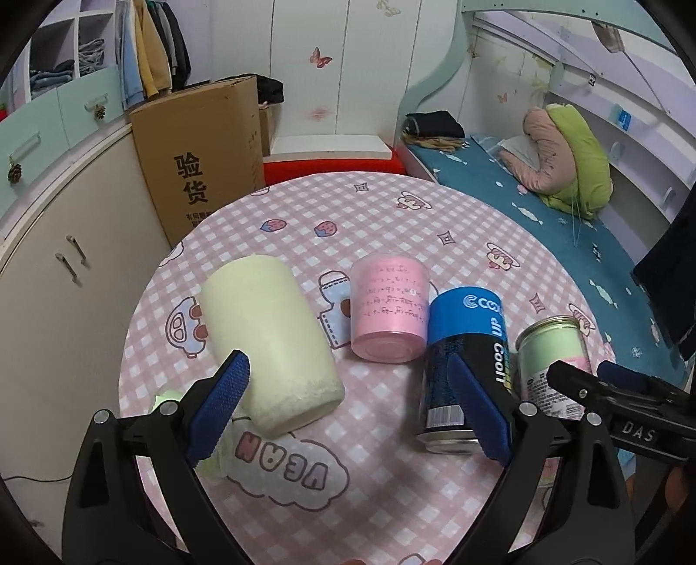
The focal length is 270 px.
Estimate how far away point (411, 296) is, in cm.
18.7
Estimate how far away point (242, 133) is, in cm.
75.6
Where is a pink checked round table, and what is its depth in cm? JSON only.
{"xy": [391, 226], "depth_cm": 33.3}
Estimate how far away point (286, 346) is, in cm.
14.2
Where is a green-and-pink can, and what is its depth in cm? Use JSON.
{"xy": [553, 352], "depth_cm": 15.6}
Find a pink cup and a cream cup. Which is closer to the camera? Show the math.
Pink cup: at (389, 314), depth: about 17.8 cm
Cream cup: at (267, 339), depth: about 14.1 cm
Comparison: 14.1 < 17.8
Closer to the camera: cream cup
